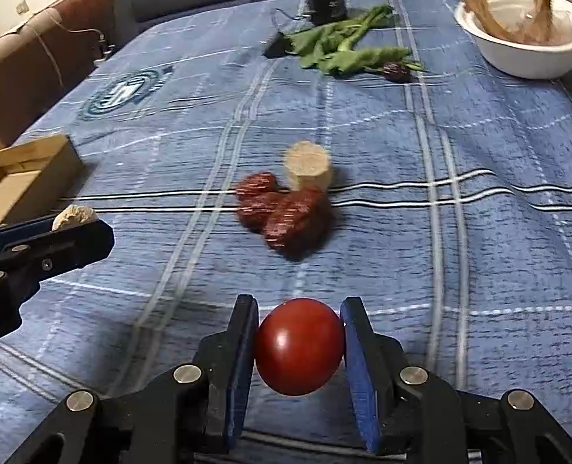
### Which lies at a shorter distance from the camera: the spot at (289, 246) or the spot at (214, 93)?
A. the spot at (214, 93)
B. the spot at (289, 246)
B

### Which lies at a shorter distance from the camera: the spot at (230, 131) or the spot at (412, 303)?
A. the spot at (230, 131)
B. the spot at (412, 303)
B

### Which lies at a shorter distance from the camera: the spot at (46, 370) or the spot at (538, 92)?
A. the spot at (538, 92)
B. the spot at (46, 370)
B

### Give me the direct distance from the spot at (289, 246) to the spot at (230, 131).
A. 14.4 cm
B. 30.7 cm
A

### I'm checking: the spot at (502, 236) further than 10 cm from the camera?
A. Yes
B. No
A

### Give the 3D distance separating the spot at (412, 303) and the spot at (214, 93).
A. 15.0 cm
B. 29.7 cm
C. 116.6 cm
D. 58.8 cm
B

